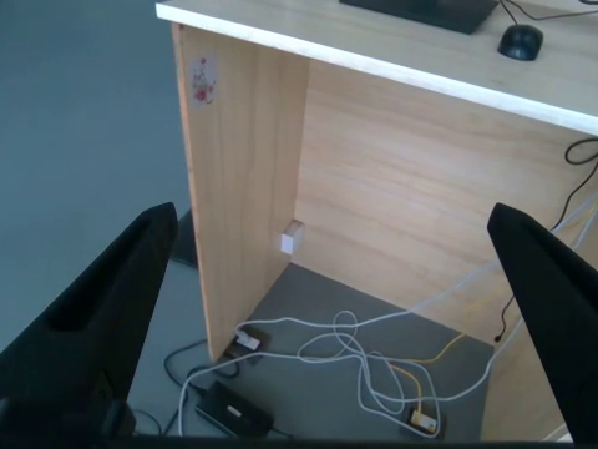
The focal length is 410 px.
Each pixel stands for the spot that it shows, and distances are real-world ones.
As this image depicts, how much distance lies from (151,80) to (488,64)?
212.9 centimetres

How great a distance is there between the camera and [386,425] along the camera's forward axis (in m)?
1.12

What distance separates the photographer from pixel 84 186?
1.69m

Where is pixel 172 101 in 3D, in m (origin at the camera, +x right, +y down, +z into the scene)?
(-0.647, -0.629, 2.130)

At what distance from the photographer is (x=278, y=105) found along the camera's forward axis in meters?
0.94

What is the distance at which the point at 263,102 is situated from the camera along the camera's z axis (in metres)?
0.88

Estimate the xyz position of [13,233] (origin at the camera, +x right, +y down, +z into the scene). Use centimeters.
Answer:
(-102.9, 3.4, 149.2)

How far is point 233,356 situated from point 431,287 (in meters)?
0.65

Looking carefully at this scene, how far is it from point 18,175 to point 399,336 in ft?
5.39

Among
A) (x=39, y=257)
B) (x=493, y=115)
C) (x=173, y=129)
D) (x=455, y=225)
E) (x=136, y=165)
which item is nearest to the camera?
(x=493, y=115)

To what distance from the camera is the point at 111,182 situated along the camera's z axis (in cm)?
170.5

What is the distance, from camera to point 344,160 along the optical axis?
3.734 feet

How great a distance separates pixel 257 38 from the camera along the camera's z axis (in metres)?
0.53

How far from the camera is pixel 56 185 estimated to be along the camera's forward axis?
1686mm

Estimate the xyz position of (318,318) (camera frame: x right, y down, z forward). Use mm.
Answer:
(66, 311, 1346)

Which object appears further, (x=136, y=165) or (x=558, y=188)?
(x=136, y=165)

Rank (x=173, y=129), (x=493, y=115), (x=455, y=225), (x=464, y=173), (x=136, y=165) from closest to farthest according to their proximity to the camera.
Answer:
(x=493, y=115)
(x=464, y=173)
(x=455, y=225)
(x=136, y=165)
(x=173, y=129)

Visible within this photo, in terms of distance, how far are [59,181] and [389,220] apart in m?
1.35

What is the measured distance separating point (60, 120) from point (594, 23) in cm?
211.3

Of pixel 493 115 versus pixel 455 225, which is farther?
pixel 455 225

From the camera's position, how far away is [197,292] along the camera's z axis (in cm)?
135.7

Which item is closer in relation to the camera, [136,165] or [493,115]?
[493,115]

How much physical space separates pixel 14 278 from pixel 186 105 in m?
1.08
